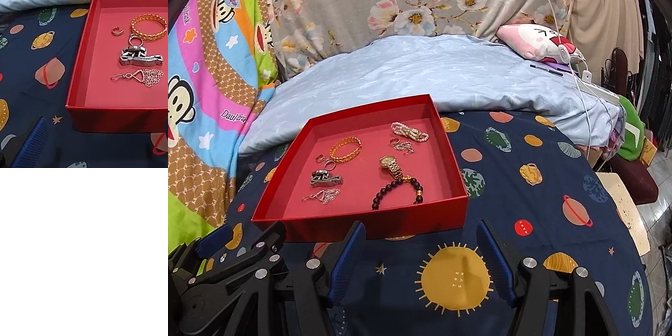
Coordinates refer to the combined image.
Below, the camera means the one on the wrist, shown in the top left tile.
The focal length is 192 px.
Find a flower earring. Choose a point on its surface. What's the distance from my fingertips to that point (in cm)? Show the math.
Where the fingertips would meet: at (104, 115), depth ≈ 13.1 cm
Flower earring: at (144, 77), depth ≈ 22.3 cm
Ahead = object depth - fingertip depth = 22.3 - 13.1 = 9.2 cm
Right of the fingertips ≈ 4.6 cm
Down from the fingertips ≈ -2.0 cm
Straight-line distance = √(ahead² + right² + down²) = √(9.2² + 4.6² + (-2.0)²) = 10.5 cm
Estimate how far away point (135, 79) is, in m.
0.223
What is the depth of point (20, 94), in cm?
22.4
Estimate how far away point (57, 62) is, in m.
0.257
